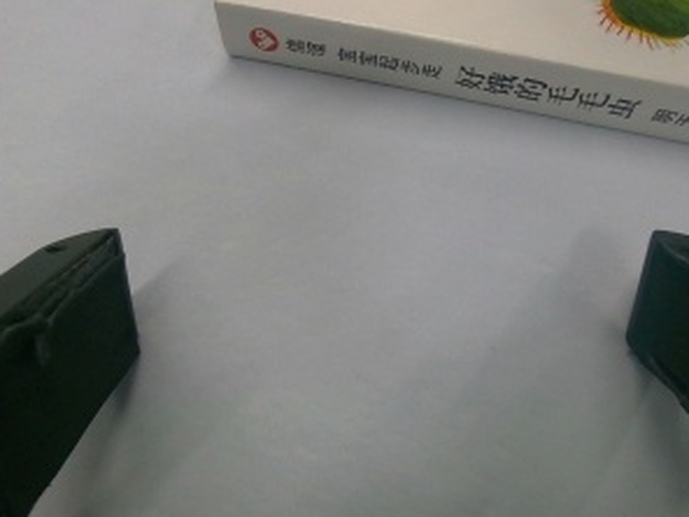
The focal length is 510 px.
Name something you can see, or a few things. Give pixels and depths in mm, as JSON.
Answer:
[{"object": "picture book", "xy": [555, 57], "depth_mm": 116}]

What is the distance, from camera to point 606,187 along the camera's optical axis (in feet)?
0.389

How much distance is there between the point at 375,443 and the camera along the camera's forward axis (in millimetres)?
91

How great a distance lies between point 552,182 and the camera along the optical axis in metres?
0.119

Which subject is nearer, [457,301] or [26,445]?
[26,445]

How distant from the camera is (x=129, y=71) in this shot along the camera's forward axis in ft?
0.417

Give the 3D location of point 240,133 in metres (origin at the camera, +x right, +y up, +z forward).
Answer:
(-0.025, 0.030, 0.120)

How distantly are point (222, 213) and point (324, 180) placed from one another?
0.024 metres

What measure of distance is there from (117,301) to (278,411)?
0.112ft

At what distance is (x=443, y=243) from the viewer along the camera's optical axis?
0.110 metres

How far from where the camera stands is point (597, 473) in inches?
3.60

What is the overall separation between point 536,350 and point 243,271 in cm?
6.2

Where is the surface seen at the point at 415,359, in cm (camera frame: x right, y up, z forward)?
(1.4, -2.0, 9.9)

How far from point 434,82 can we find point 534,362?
72 mm

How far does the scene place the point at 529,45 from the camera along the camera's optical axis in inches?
4.62

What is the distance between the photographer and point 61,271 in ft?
0.228

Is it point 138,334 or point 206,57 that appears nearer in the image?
point 138,334
